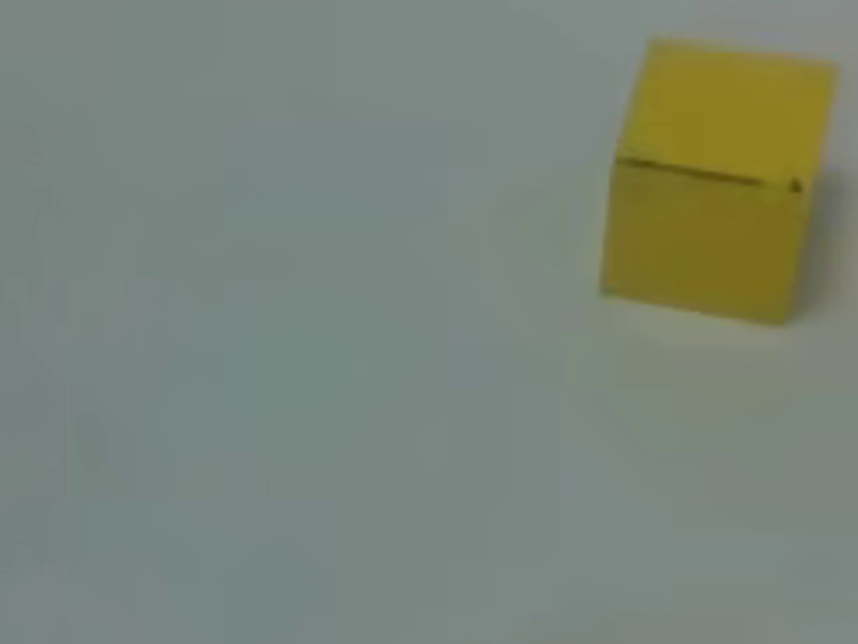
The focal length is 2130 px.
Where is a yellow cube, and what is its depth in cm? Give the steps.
Position in the image: (719, 162)
Opposite edges: (690, 310), (739, 52)
Apparent size = √((739 − 690)² + (310 − 52)²) = 263 px
Actual size ≈ 5.5 cm
Depth = focal length × actual size ÷ apparent size = 2130 × 5.5 ÷ 263 = 44.5 cm
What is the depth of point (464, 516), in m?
0.435
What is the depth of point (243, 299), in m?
0.475
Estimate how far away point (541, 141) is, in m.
0.502
